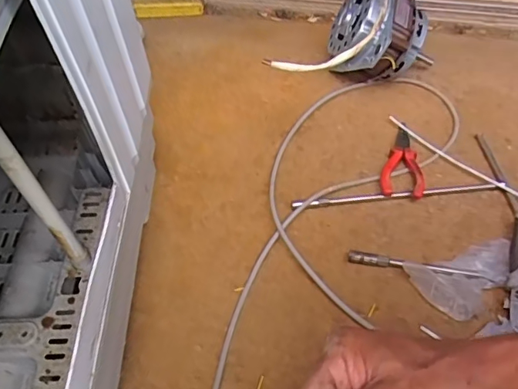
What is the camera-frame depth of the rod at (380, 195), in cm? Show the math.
Opposite edges: (291, 205), (494, 185)
Physical span across the view ≈ 27.0 cm
Span in pixels = √((494 - 291)² + (205 - 185)²) = 204 px
Focal length ≈ 480 px
Depth = focal length × physical span / span in pixels = 480 × 27.0 / 204 = 63.5 cm
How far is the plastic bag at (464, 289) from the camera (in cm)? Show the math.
Opposite edges: (420, 294), (517, 270)
Physical span across the view ≈ 11.5 cm
Span in pixels = √((517 - 420)² + (294 - 270)²) = 100 px
Depth = focal length × physical span / span in pixels = 480 × 11.5 / 100 = 55.2 cm
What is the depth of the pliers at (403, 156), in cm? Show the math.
Opposite edges: (399, 128), (418, 199)
Physical span across the view ≈ 10.1 cm
Span in pixels = √((418 - 399)² + (199 - 128)²) = 73 px
Depth = focal length × physical span / span in pixels = 480 × 10.1 / 73 = 66.4 cm
